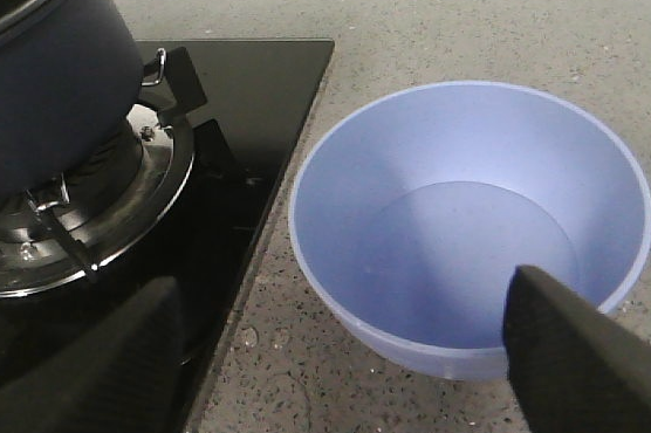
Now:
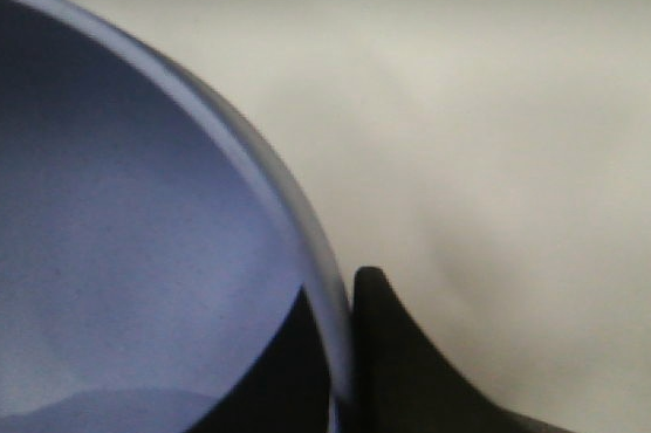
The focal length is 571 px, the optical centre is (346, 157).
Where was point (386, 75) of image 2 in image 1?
out of view
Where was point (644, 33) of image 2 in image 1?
out of view
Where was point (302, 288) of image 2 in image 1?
on the gripper
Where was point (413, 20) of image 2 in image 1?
out of view
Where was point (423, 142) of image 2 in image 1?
out of view
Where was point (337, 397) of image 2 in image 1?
on the gripper
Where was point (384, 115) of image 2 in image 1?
out of view
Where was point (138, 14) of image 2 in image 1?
out of view
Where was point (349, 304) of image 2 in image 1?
on the gripper
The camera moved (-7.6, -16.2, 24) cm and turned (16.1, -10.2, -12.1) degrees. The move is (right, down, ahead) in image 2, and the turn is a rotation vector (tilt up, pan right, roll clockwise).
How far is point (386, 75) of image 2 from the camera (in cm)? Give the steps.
Same point in image 1: out of view, so can't triangulate
Estimated depth ≈ 29.4 cm
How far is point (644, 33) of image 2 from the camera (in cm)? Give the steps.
Same point in image 1: out of view, so can't triangulate
Estimated depth ≈ 24.3 cm
